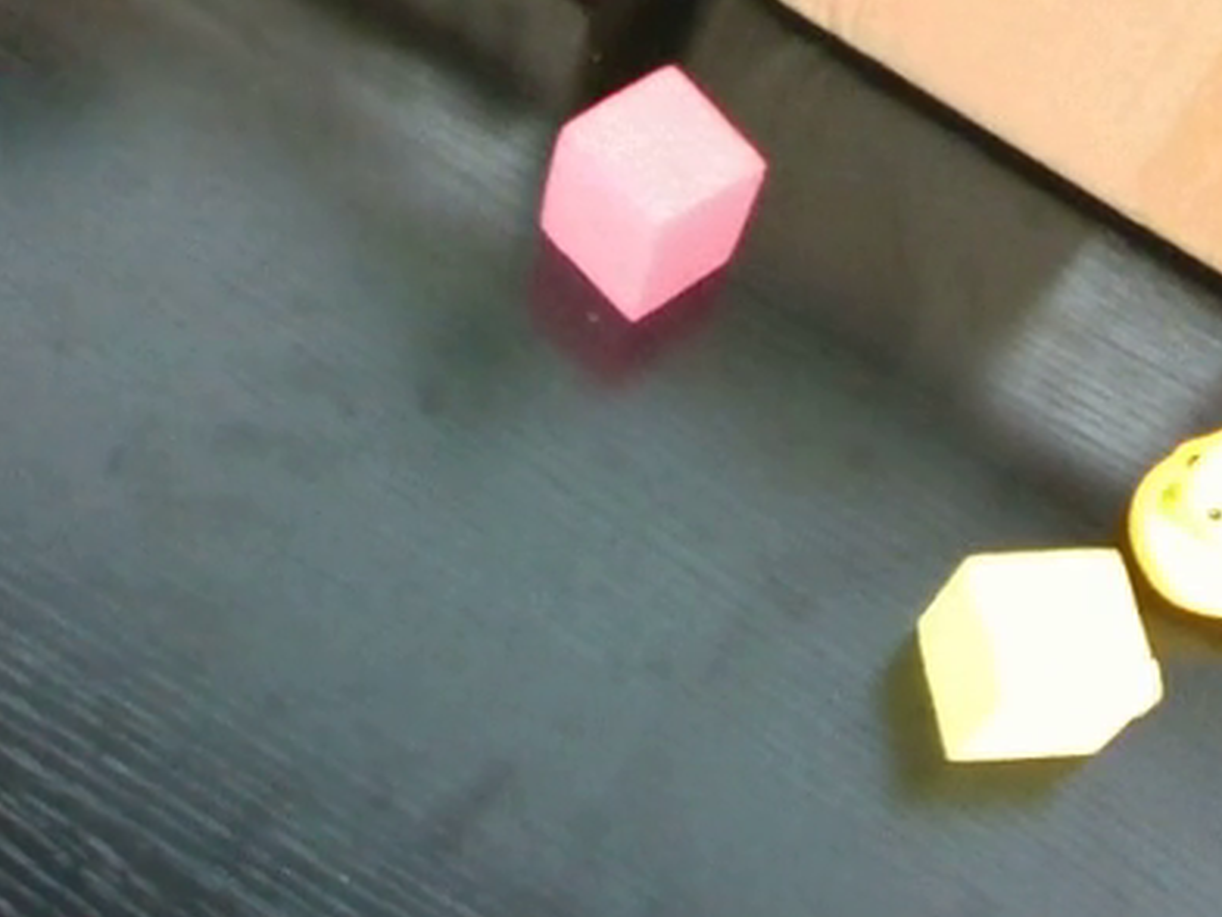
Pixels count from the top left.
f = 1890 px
The Euclidean distance from the pink cube at (653,185) to the yellow cube at (1033,644) measures 14 cm.
The real width of the yellow cube at (1033,644) is roughly 5 cm.
